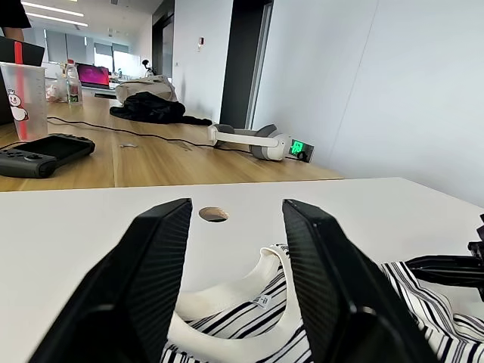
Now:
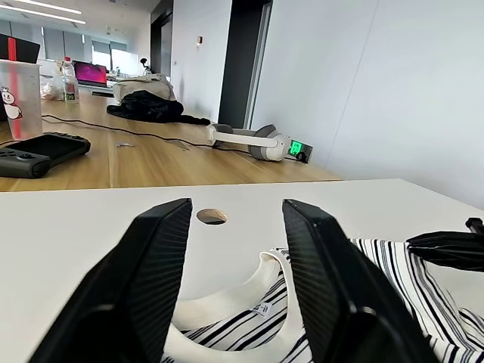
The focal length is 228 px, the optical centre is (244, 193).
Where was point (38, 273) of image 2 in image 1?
[48, 267]
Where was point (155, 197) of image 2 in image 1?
[156, 196]
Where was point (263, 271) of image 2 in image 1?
[263, 265]
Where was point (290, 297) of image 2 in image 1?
[289, 291]
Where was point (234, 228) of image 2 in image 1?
[235, 225]
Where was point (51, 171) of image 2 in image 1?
[57, 171]
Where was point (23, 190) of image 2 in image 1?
[31, 190]
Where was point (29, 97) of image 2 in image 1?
[35, 99]
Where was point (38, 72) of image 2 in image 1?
[43, 75]
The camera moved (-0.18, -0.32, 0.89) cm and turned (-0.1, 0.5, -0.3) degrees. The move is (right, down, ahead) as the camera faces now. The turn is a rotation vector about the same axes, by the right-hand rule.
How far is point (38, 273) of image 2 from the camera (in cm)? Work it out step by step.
In image 1: (48, 267)
Lens distortion: small
Corrected for the turn = (48, 267) rotated by (0.1, -0.5, 0.3) degrees = (44, 266)
Shift in y = 266 - 273 = -7 px, too small to triangulate
Estimated depth ≈ 21.2 cm
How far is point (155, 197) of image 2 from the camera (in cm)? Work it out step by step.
In image 1: (156, 196)
Lens distortion: small
Corrected for the turn = (156, 196) rotated by (0.1, -0.5, 0.3) degrees = (154, 195)
Shift in y = 195 - 197 = -2 px, too small to triangulate
Estimated depth ≈ 39.2 cm
